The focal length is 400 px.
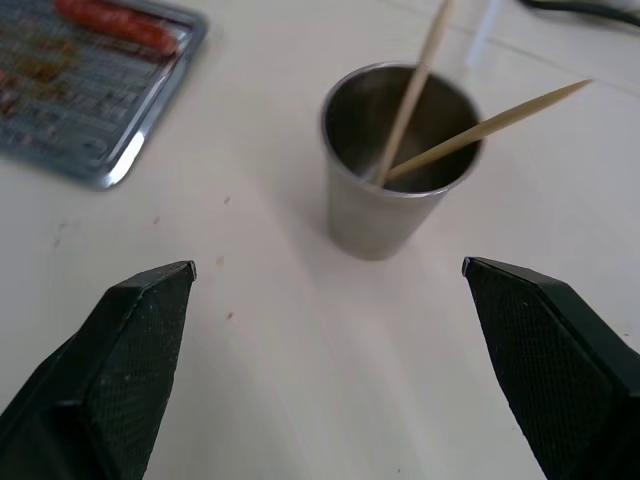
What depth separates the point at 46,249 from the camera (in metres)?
0.218

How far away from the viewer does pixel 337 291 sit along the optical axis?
0.692 ft

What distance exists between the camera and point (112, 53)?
272 millimetres

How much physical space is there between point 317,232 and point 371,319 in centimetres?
5.7

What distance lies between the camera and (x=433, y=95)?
0.178 meters

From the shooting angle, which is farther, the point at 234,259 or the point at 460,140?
the point at 234,259

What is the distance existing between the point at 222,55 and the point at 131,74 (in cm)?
6.2

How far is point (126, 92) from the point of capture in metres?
0.259

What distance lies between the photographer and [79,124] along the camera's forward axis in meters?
0.249

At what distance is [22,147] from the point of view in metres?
0.242

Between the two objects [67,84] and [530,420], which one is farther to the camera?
[67,84]

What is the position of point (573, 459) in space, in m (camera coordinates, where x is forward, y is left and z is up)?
(0.063, -0.041, -0.035)

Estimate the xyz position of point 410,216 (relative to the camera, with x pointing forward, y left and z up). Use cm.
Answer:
(17.2, -4.2, 1.0)

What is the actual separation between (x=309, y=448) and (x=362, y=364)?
0.044m

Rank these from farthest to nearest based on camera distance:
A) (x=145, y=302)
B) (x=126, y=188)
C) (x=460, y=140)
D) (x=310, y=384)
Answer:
1. (x=126, y=188)
2. (x=310, y=384)
3. (x=460, y=140)
4. (x=145, y=302)

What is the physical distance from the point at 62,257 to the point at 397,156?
0.613ft

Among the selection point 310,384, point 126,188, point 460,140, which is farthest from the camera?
point 126,188

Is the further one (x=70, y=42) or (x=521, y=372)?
(x=70, y=42)

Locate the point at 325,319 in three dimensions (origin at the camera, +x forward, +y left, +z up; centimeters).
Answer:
(20.4, -0.6, -4.1)

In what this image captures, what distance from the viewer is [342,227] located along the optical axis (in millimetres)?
204

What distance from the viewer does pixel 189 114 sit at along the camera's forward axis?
25.6 cm

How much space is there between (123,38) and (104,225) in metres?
0.143

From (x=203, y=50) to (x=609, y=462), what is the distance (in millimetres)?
300
